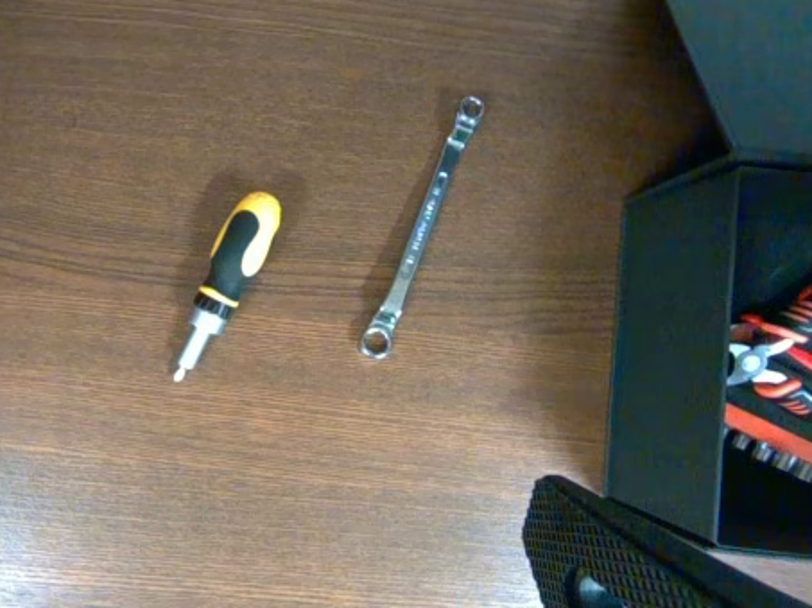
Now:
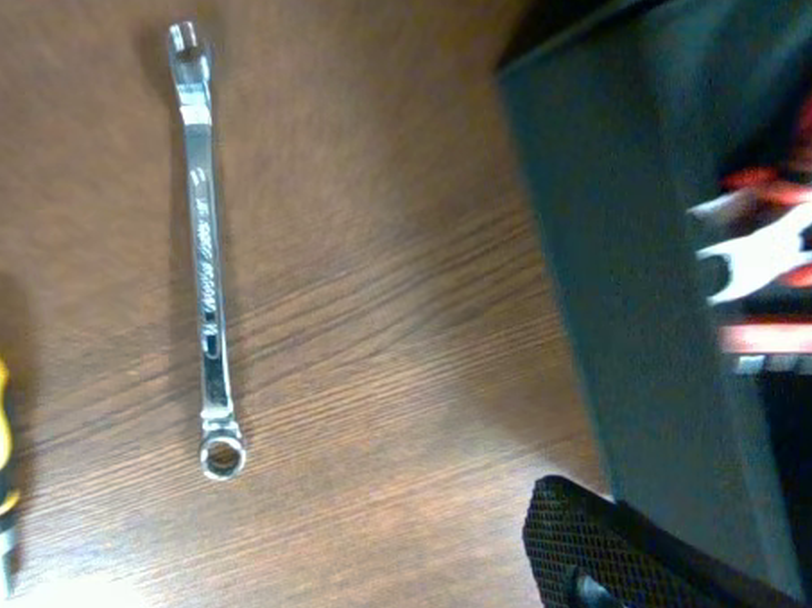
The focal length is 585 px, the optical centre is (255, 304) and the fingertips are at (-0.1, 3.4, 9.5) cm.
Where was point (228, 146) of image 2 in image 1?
[462, 169]
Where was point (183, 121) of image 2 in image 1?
[445, 144]
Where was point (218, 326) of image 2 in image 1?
[415, 261]
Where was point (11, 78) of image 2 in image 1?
[361, 79]
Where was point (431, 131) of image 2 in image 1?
[577, 214]
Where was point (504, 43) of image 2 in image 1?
[635, 187]
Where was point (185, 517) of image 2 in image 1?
[326, 377]
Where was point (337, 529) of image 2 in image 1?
[419, 433]
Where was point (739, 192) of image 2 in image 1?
[745, 324]
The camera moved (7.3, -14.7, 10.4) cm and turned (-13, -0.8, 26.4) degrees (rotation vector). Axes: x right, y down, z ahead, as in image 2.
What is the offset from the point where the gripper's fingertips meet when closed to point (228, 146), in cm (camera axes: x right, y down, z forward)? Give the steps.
Match in image 1: (462, 169)
Lens distortion: small
Corrected for the turn = (462, 169) rotated by (13, 0.8, -26.4) degrees = (370, -70)
Parallax in y = -70 - 146 = -216 px
Pixels from centre = -70 - 304 = -374 px
Depth = (focal length * move down - pixels from centre * move ahead) / parallax = (585 * (-14.7) - (-374) * 10.4) / (-216) = (-8599.5 - (-3889.6)) / (-216) = -4709.9 / (-216) = 21.8 cm
Right of the camera = (x - centre x) * depth / focal length = (228 - 255) * 21.8 / 585 = -1.0 cm
Down from the camera = (y - centre y) * depth / focal length = (146 - 304) * 21.8 / 585 = -5.9 cm
Offset = (right, down, depth) - fingertips = (-1.0, -5.9, 21.8) - (-0.1, 3.4, 9.5) = (-0.9, -9.3, 12.3) cm
Between the fingers? no
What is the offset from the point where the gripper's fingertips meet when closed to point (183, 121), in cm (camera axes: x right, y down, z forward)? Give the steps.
Match in image 1: (445, 144)
Lens distortion: small
Corrected for the turn = (445, 144) rotated by (13, 0.8, -26.4) degrees = (341, -89)
Parallax in y = -89 - 121 = -210 px
Pixels from centre = -89 - 304 = -393 px
Depth = (focal length * move down - pixels from centre * move ahead) / parallax = (585 * (-14.7) - (-393) * 10.4) / (-210) = (-8599.5 - (-4087.2)) / (-210) = -4512.3 / (-210) = 21.5 cm
Right of the camera = (x - centre x) * depth / focal length = (183 - 255) * 21.5 / 585 = -2.6 cm
Down from the camera = (y - centre y) * depth / focal length = (121 - 304) * 21.5 / 585 = -6.7 cm
Offset = (right, down, depth) - fingertips = (-2.6, -6.7, 21.5) - (-0.1, 3.4, 9.5) = (-2.5, -10.1, 12.0) cm
Between the fingers? no
